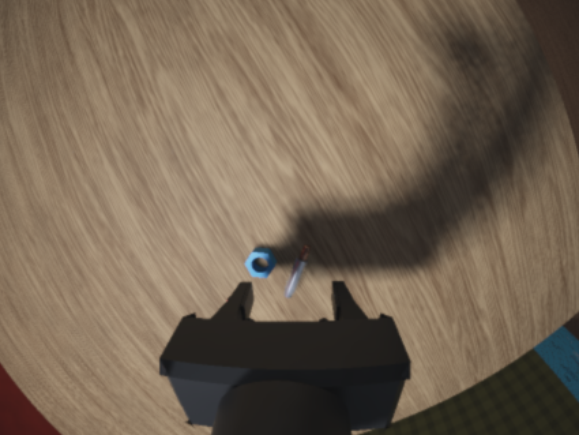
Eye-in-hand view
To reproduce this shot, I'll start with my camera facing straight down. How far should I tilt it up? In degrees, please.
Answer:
16
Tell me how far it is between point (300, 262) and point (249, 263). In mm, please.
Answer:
36
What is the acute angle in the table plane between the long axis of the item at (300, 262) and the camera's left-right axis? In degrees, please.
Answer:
70
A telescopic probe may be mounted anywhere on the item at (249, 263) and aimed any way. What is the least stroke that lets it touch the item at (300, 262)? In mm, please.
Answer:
12
